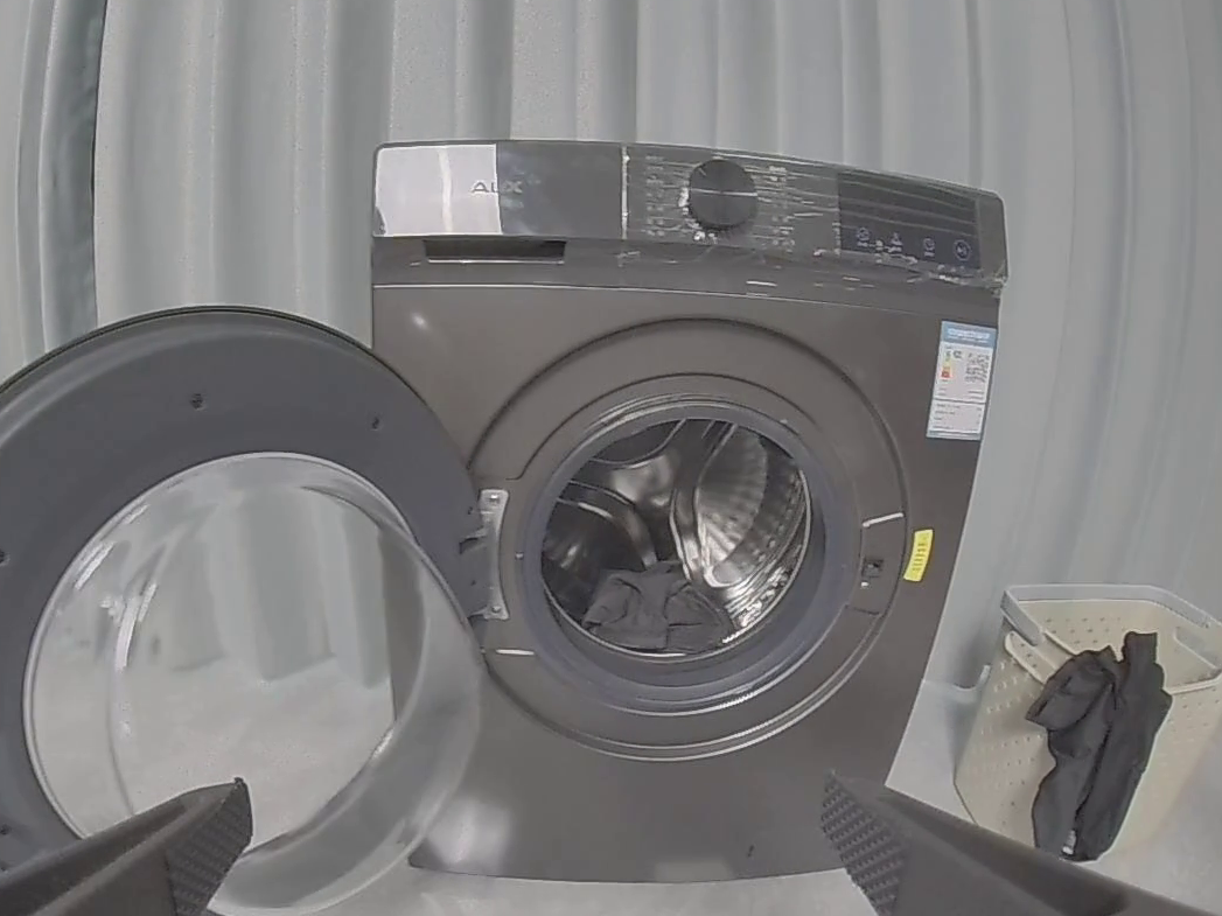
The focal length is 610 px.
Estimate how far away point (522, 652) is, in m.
0.614
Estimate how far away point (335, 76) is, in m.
0.819
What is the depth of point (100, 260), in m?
0.886
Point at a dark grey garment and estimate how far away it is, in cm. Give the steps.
Location: (660, 614)
Edge pixels: (591, 602), (721, 610)
Span in the image = √((721 - 591)² + (610 - 602)²) = 130 px
Actual span ≈ 16.2 cm
Distance = focal length × actual span / span in the image = 610 × 16.2 / 130 = 76.0 cm
